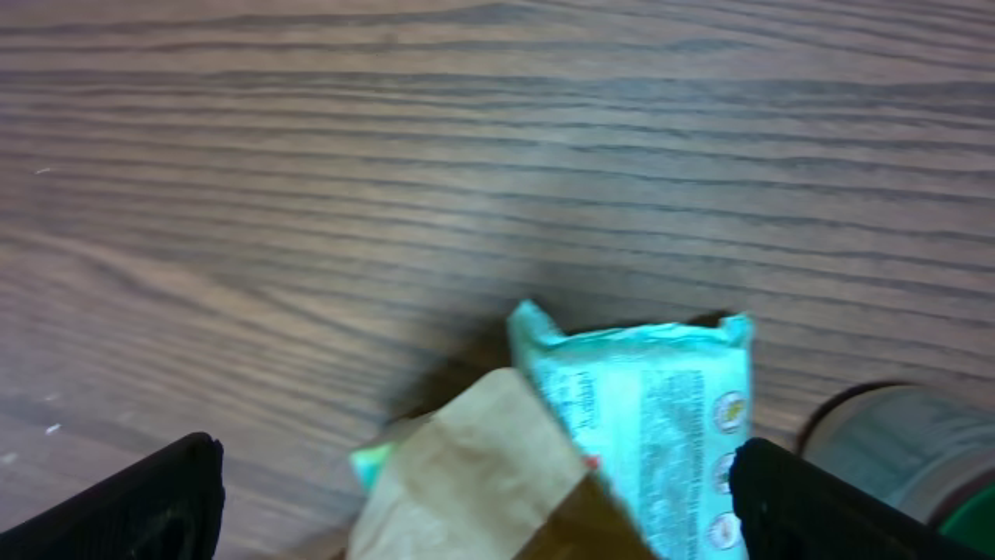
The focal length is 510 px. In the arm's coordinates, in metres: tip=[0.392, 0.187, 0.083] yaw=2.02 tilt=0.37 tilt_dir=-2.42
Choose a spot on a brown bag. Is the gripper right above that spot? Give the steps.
Brown bag: at (465, 483)
Going straight down, the gripper lands at: (513, 381)
Offset right in the picture ≈ -0.013 m
Offset up in the picture ≈ -0.026 m
Picture right, in the arm's axes = (cos(yaw), sin(yaw)) = (cos(2.02), sin(2.02)) = (-0.434, 0.901)
Picture up, in the arm's axes = (-sin(yaw), cos(yaw)) = (-0.901, -0.434)
Move = offset right × picture right + offset up × picture up = -0.013 × (-0.434, 0.901) + (-0.026) × (-0.901, -0.434) = (0.029, 0.000) m
Target = tip + move = (0.392, 0.187) + (0.029, 0.000) = (0.421, 0.187) m
Distance to move = √(0.029² + 0.000²) = 0.029 m
Lined up (within 0.02 m)? 0.029 ≥ 0.02, so no
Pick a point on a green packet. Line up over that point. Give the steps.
Green packet: at (641, 408)
Going straight down, the gripper lands at: (513, 381)
Offset right in the picture ≈ 0.038 m
Offset up in the picture ≈ -0.007 m
Picture right, in the arm's axes = (cos(yaw), sin(yaw)) = (cos(2.02), sin(2.02)) = (-0.434, 0.901)
Picture up, in the arm's axes = (-sin(yaw), cos(yaw)) = (-0.901, -0.434)
Move = offset right × picture right + offset up × picture up = 0.038 × (-0.434, 0.901) + (-0.007) × (-0.901, -0.434) = (-0.010, 0.037) m
Target = tip + move = (0.392, 0.187) + (-0.010, 0.037) = (0.382, 0.224) m
Distance to move = √((-0.010)² + 0.037²) = 0.038 m
Lined up before the move (within 0.02 m)? 0.038 ≥ 0.02, so no
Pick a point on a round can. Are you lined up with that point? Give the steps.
Round can: at (900, 444)
Going straight down, the gripper lands at: (513, 381)
Offset right in the picture ≈ 0.105 m
Offset up in the picture ≈ -0.012 m
Picture right, in the arm's axes = (cos(yaw), sin(yaw)) = (cos(2.02), sin(2.02)) = (-0.434, 0.901)
Picture up, in the arm's axes = (-sin(yaw), cos(yaw)) = (-0.901, -0.434)
Move = offset right × picture right + offset up × picture up = 0.105 × (-0.434, 0.901) + (-0.012) × (-0.901, -0.434) = (-0.035, 0.100) m
Target = tip + move = (0.392, 0.187) + (-0.035, 0.100) = (0.357, 0.287) m
Distance to move = √((-0.035)² + 0.100²) = 0.106 m
Lined up (within 0.02 m)? 0.106 ≥ 0.02, so no
